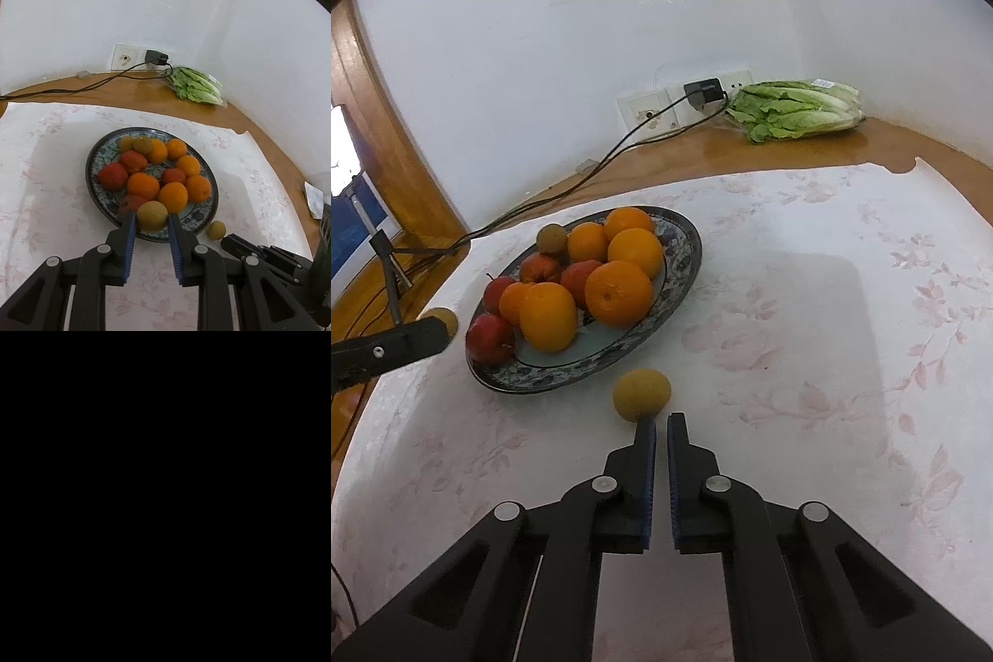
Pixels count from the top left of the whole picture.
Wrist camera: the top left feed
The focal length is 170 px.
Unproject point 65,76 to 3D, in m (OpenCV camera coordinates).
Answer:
(-0.258, -0.241, 0.347)

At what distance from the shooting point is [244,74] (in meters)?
0.562

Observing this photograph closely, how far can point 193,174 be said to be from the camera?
0.222m

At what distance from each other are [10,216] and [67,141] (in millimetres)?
131

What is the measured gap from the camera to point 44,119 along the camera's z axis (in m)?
0.222

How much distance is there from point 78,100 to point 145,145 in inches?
8.19

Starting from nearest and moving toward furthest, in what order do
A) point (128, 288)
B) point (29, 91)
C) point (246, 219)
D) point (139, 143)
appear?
point (128, 288) → point (139, 143) → point (246, 219) → point (29, 91)

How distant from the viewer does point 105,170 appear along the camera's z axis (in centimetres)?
17.0

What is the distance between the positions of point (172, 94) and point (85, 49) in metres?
0.277

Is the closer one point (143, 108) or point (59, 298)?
point (59, 298)

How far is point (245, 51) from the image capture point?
51.2cm

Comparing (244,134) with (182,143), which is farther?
(244,134)

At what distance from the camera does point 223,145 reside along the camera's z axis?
353 mm

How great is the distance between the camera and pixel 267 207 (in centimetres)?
27.7

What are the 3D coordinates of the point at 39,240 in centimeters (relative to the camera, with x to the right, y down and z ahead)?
(-12.0, 7.2, 11.9)

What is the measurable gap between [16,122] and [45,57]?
0.203m

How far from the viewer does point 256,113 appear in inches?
23.42
